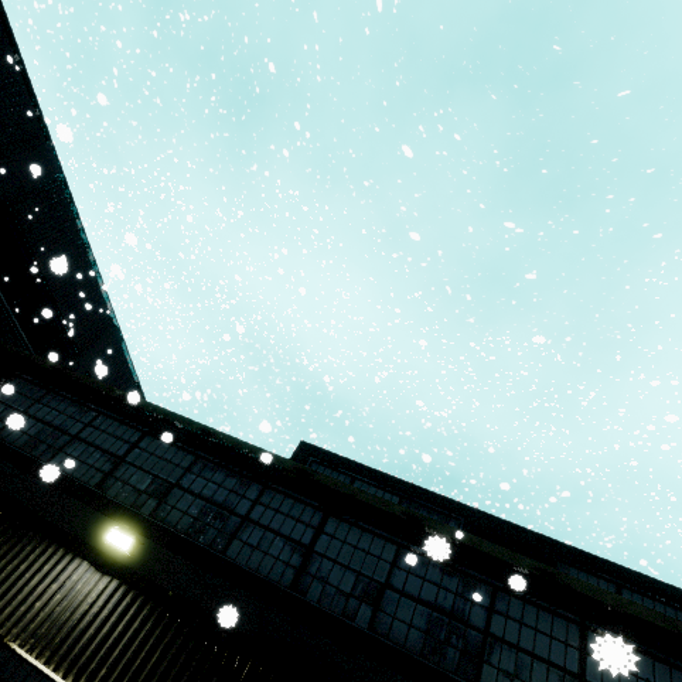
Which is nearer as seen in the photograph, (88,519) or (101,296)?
(88,519)

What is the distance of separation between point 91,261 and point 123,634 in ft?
55.3

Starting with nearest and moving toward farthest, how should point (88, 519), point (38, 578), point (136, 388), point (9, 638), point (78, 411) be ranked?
point (9, 638) < point (38, 578) < point (88, 519) < point (78, 411) < point (136, 388)

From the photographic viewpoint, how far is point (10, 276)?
1563cm

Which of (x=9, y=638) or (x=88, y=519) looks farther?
(x=88, y=519)

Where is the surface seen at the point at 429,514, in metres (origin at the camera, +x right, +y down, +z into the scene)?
(2.08, 4.18, 10.76)

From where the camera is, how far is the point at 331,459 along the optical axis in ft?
38.2

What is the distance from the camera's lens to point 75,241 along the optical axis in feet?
58.3

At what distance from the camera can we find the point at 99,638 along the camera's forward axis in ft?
18.1

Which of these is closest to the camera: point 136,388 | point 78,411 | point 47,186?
point 78,411

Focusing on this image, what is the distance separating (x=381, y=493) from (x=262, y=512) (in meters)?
4.56

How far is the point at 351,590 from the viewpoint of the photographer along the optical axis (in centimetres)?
643

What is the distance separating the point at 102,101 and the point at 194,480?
5839mm

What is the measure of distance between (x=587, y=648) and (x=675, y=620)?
1215mm

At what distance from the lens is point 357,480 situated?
1136 centimetres

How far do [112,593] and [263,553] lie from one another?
7.37ft

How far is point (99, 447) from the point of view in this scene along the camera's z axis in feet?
26.5

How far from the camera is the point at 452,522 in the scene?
10636 mm

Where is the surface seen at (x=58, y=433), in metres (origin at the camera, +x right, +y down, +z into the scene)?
(-5.54, 1.83, 8.27)

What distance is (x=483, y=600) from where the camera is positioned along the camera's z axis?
649 cm

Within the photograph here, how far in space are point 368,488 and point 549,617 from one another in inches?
209

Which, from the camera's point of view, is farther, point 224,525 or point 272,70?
point 272,70

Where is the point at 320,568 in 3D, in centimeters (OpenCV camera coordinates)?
(-32, 349, 665)
